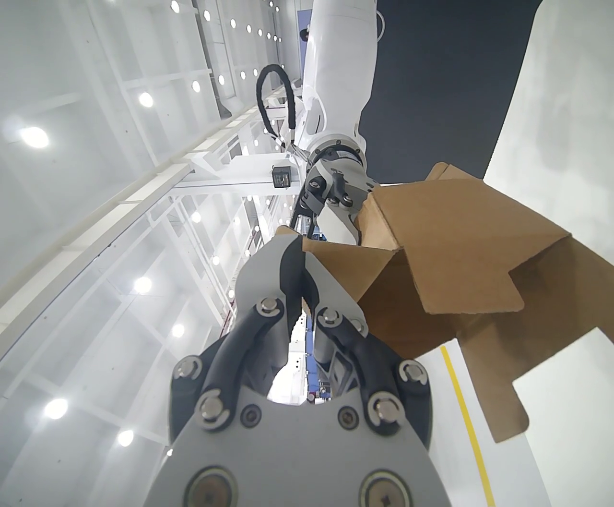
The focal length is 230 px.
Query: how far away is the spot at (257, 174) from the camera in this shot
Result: 7.68 m
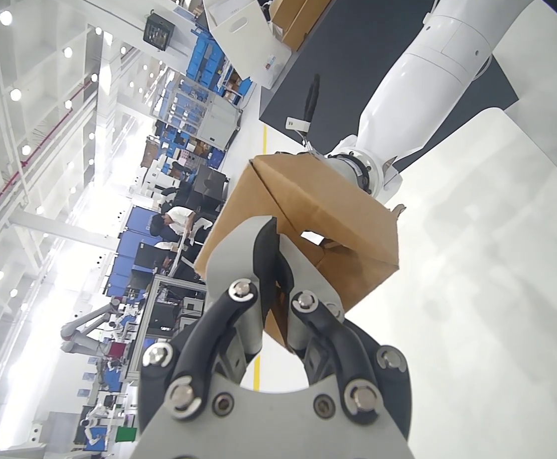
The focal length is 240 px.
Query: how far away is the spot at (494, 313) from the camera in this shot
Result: 0.36 m
